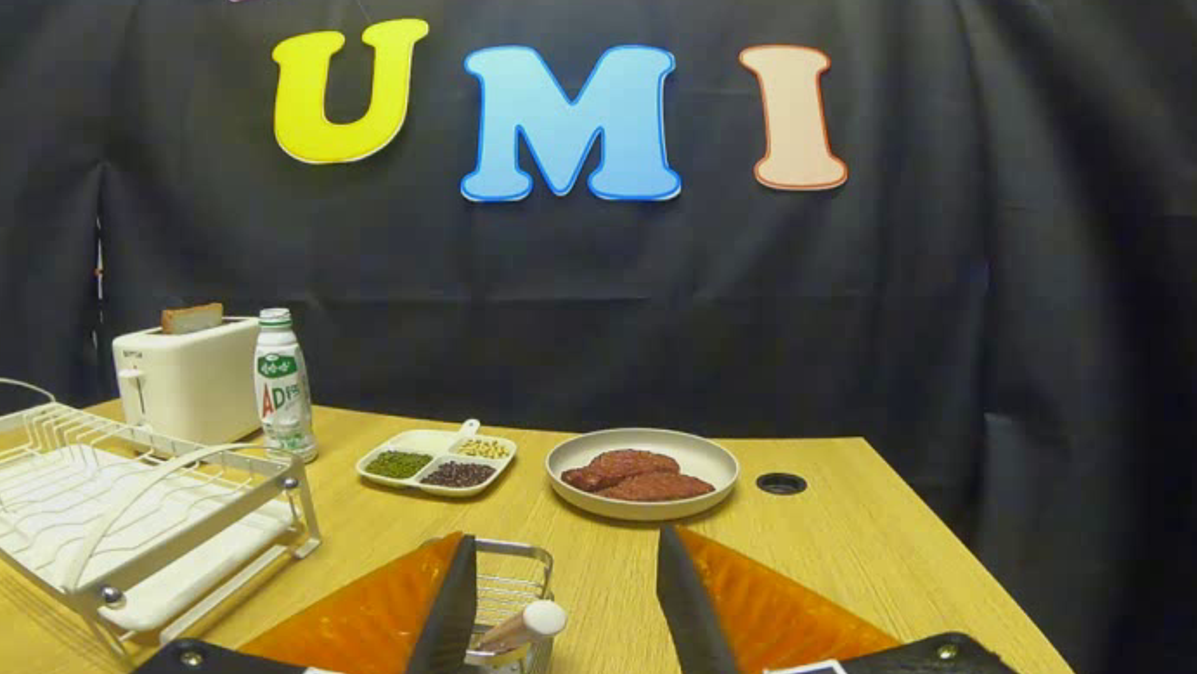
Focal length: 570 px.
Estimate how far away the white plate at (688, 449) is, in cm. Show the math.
Actual size ≈ 19.8 cm
Edges: (546, 474), (738, 474)
Apparent size = 738 − 546 = 192 px
Depth = focal length × actual size / apparent size = 570 × 19.8 / 192 = 58.8 cm
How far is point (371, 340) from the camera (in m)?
0.901
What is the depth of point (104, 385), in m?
0.892
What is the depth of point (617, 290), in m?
0.874
